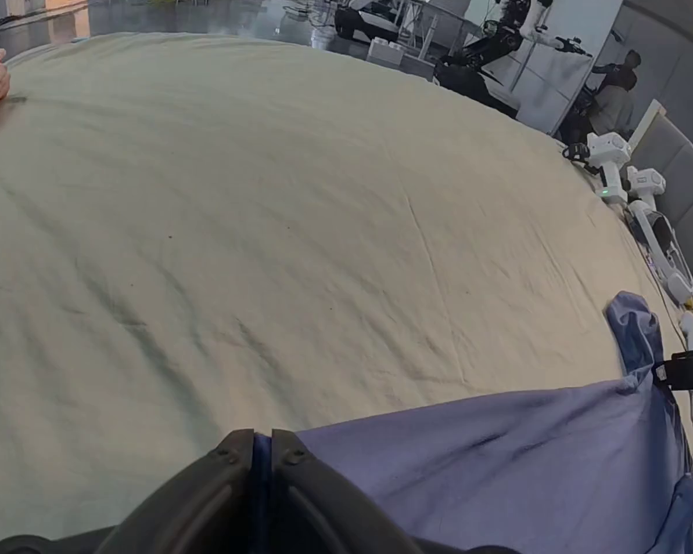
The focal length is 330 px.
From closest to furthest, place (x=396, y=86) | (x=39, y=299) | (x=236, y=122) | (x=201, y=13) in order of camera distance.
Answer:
(x=39, y=299), (x=236, y=122), (x=396, y=86), (x=201, y=13)

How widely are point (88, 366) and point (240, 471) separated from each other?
129mm

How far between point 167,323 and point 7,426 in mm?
116

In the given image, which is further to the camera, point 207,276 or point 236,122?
point 236,122

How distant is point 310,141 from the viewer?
1.138 feet

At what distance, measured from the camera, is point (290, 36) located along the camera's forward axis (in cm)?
265.8

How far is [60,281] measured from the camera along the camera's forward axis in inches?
6.19

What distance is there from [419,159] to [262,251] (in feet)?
0.893

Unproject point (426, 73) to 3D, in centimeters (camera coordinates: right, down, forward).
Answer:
(88.8, -198.0, 286.0)

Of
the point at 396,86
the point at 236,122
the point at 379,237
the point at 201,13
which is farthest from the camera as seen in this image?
the point at 201,13

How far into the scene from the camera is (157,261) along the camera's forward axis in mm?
193

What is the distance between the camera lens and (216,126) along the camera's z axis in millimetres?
318

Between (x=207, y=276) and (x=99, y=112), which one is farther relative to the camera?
(x=99, y=112)

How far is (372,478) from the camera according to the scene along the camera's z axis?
146mm

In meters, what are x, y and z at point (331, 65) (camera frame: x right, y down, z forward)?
(-0.009, -0.435, 0.594)

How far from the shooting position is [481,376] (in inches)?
8.97

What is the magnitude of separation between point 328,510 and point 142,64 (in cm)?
62.8

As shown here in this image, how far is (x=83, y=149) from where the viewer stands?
0.238 meters

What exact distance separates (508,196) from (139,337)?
47.5cm

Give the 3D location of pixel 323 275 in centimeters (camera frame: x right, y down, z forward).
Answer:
(-1.6, -0.1, 23.2)

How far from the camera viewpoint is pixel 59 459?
10.2 cm

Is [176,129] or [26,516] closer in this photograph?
[26,516]

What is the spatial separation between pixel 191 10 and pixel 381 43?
2.448 meters
